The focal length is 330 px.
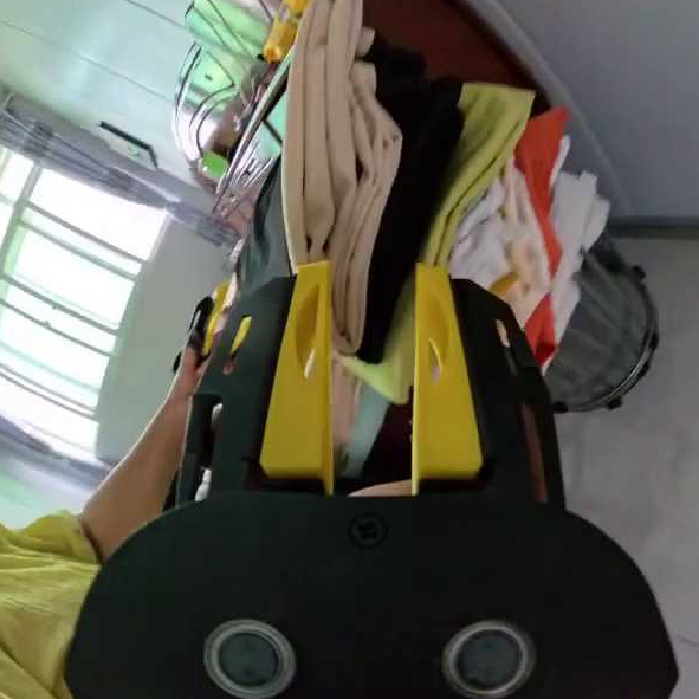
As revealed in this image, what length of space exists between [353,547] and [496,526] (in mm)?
24

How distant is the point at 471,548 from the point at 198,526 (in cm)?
4.6

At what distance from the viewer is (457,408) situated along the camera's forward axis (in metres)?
0.07

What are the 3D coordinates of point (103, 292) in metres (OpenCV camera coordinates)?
(-2.183, -0.388, 2.441)

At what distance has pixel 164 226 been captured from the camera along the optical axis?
2417mm

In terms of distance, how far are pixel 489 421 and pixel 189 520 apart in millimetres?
64

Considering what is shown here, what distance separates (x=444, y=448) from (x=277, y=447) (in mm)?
35

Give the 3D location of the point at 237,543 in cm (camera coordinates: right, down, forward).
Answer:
(-1.9, 3.4, 5.1)

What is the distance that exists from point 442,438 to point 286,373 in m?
0.04

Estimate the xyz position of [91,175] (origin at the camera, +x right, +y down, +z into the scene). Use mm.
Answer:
(-2176, -1279, 1979)

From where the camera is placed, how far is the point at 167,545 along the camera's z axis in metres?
0.05

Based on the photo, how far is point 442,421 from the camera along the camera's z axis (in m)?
0.07

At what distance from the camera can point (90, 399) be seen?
2.76 m

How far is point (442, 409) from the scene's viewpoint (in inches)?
2.89

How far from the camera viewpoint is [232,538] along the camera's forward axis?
5.1 cm

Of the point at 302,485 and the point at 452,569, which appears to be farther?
the point at 302,485

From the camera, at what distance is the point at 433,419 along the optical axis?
0.07 m

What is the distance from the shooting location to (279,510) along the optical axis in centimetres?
5.5
